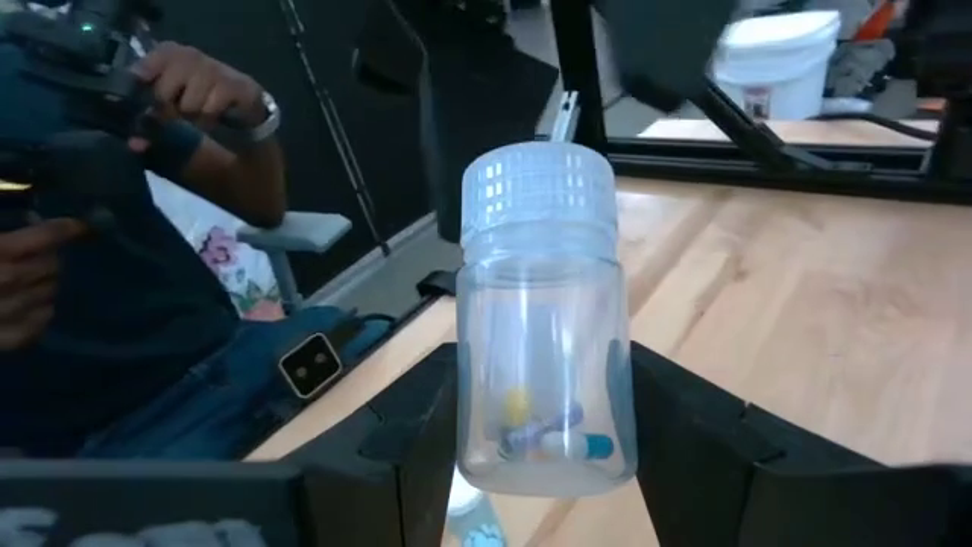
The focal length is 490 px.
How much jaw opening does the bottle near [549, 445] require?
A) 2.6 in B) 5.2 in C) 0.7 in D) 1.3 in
D
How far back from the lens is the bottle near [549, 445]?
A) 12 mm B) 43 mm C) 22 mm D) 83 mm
D
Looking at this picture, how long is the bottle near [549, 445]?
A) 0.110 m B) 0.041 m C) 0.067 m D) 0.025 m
C
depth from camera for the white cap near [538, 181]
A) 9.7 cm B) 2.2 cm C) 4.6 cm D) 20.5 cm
A
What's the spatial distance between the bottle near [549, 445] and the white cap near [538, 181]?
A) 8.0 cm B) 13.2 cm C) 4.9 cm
C
